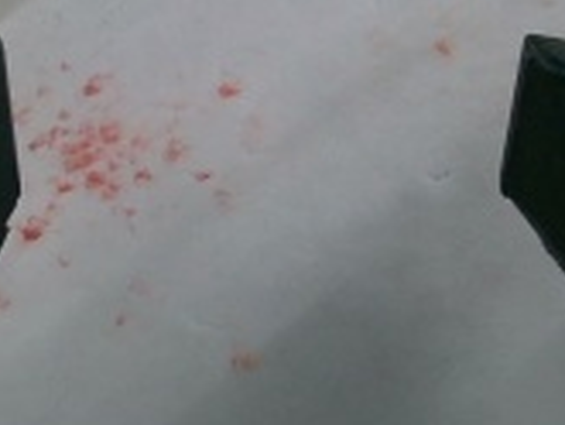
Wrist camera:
What is the depth value of pixel [227, 361]? 133 millimeters
Taking depth into account, what's the distance between pixel [227, 361] and pixel [261, 368]? 6 millimeters
Depth of pixel [104, 107] from the viewer? 163 millimeters
